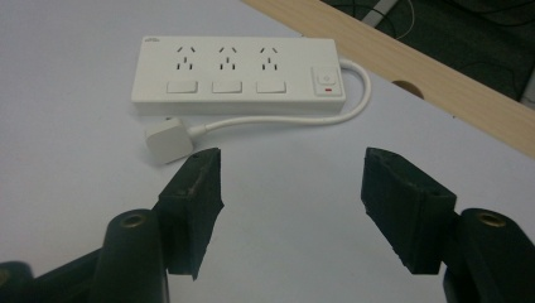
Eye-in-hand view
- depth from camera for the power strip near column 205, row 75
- 27.9cm.
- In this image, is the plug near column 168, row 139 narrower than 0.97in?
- No.
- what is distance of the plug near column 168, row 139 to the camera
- 24.2cm.
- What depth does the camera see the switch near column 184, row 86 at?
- 27.0cm.
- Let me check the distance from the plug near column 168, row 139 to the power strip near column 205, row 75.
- 8.0cm.
